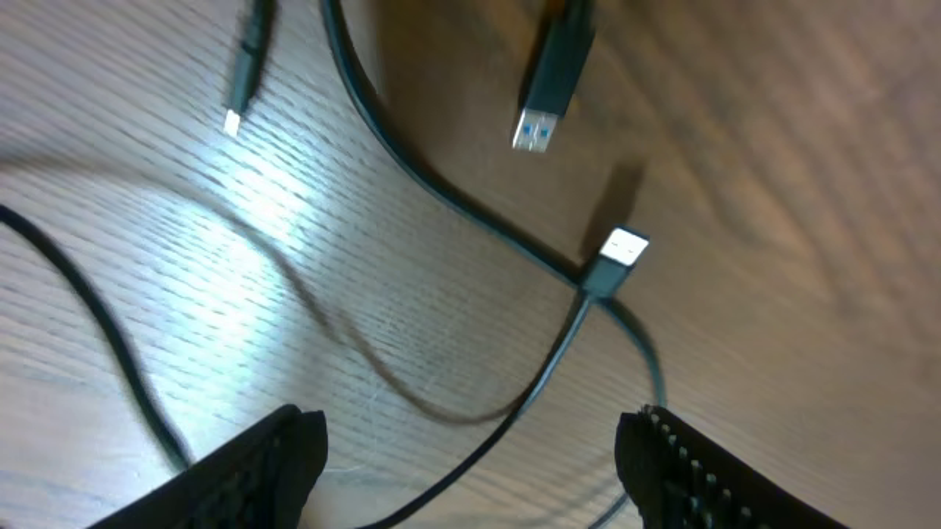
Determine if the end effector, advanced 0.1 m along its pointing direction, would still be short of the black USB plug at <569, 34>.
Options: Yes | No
No
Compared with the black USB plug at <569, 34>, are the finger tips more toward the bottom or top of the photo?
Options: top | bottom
bottom
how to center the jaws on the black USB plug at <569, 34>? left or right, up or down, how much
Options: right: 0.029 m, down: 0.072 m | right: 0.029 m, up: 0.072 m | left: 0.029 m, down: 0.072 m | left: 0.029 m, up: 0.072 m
right: 0.029 m, up: 0.072 m
